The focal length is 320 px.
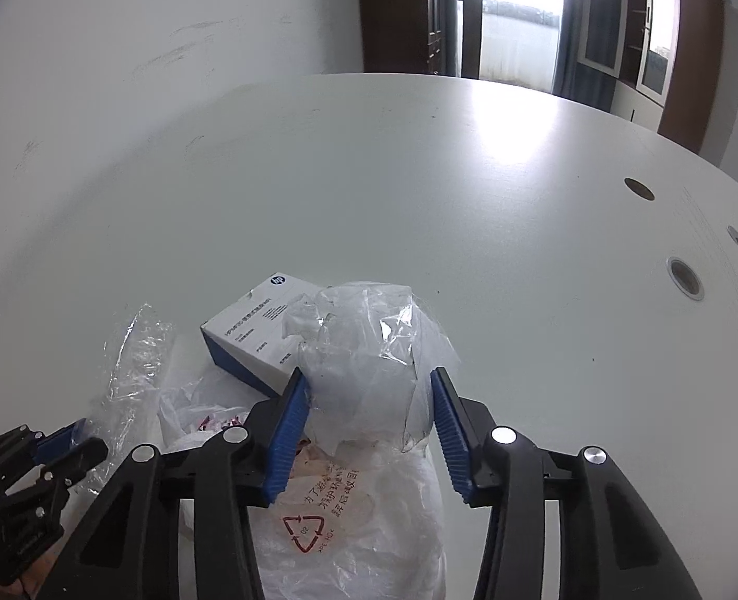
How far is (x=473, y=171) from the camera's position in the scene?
1.187ft

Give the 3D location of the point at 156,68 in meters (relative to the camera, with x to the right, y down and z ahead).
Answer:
(-0.563, -0.614, 0.540)

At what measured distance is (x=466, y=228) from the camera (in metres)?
0.293

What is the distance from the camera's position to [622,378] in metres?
0.183

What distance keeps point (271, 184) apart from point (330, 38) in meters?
1.545

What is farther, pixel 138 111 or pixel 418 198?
pixel 138 111

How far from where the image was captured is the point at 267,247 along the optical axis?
0.965ft

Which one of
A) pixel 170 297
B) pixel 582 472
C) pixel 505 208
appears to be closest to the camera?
pixel 582 472

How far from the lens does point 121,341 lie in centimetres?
23.6

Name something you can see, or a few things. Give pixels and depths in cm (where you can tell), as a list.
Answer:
- broad white matte round table (372, 202): 32.8 cm
- clear crumpled film bag (366, 364)

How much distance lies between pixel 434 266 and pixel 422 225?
0.057m

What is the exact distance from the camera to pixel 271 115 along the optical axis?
564 mm

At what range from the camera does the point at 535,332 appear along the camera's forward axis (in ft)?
0.712

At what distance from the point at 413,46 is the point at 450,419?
2210 millimetres

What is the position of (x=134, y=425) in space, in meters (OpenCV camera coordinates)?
(-0.180, 0.097, 0.185)

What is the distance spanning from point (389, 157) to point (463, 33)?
9.300ft

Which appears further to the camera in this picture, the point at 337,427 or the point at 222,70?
the point at 222,70

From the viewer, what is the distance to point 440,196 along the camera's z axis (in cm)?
32.8
